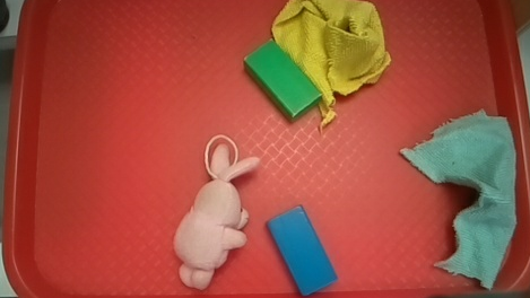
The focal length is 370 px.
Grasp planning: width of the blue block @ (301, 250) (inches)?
About 1.1 inches

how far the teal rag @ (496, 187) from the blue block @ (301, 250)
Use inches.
About 5.9 inches

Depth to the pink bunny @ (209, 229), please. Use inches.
About 9.9 inches

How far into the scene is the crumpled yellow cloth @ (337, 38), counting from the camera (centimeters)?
About 25.6 centimeters

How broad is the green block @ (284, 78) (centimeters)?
About 2.9 centimeters

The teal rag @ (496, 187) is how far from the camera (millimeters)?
About 264 millimeters

